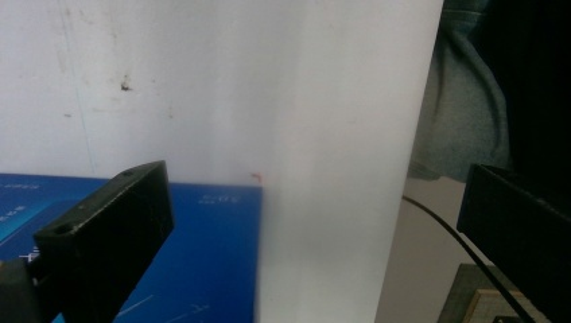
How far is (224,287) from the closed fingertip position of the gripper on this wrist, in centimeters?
9.4

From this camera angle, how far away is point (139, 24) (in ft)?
0.749

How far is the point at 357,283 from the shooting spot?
1.069ft

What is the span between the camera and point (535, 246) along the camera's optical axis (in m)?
0.066

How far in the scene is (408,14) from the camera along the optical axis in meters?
0.233

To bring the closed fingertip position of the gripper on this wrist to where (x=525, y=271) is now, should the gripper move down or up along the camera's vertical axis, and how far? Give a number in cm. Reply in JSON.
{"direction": "down", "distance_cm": 1.8}

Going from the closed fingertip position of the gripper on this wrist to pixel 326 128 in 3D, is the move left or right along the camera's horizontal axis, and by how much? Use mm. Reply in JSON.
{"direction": "right", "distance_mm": 27}

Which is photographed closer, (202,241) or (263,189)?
(202,241)

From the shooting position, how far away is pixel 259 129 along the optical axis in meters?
0.261

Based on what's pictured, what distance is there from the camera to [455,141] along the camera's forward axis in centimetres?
35.4

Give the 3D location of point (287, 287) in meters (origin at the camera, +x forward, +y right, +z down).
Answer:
(0.323, 0.002, 0.139)

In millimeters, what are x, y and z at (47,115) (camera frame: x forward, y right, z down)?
(249, -205, -40)

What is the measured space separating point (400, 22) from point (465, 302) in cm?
130.4

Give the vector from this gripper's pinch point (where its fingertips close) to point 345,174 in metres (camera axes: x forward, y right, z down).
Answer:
(0.166, 0.047, 0.005)

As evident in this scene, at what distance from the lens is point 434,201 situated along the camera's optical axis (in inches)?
38.81

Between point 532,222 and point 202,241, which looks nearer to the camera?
point 532,222

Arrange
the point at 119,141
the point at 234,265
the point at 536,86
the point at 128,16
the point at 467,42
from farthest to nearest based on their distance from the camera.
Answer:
1. the point at 467,42
2. the point at 536,86
3. the point at 119,141
4. the point at 128,16
5. the point at 234,265

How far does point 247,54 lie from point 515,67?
0.278m

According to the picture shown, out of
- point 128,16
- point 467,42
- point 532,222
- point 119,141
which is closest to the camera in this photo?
point 532,222

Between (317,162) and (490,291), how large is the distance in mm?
1254

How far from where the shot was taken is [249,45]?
23.7 centimetres

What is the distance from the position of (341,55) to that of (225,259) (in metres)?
0.181

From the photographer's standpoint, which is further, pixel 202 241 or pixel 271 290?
pixel 271 290

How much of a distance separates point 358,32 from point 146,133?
201mm

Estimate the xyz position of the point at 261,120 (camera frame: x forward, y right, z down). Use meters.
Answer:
(0.258, -0.021, -0.036)

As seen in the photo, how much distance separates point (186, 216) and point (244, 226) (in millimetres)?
47

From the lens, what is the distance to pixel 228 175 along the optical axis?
0.902ft
